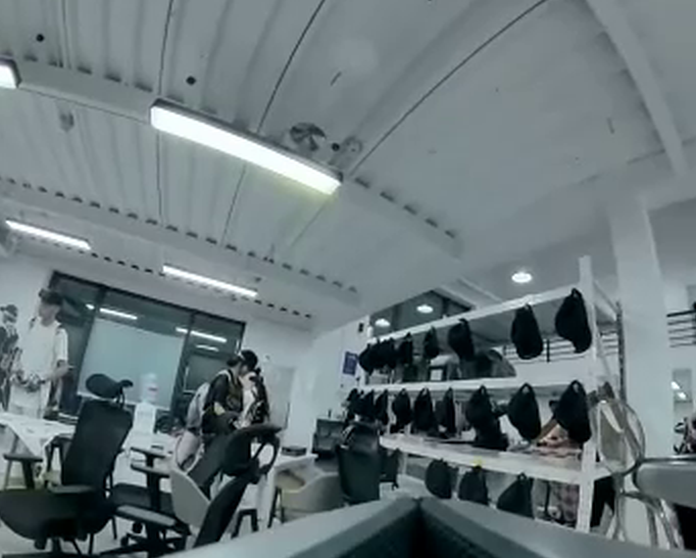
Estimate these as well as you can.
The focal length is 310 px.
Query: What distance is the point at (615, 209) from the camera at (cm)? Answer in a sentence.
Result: The camera sees the point at (615, 209) at a depth of 154.3 centimetres.
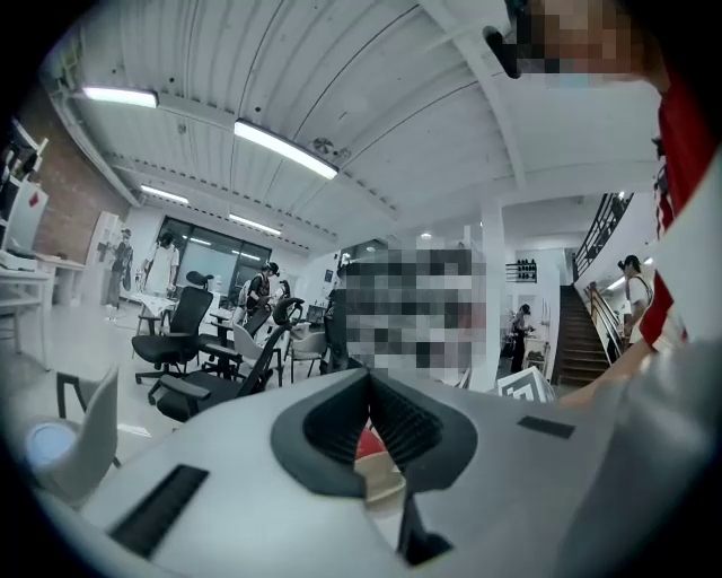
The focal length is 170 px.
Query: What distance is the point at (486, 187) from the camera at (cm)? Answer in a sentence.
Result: The camera sees the point at (486, 187) at a depth of 170.5 centimetres.
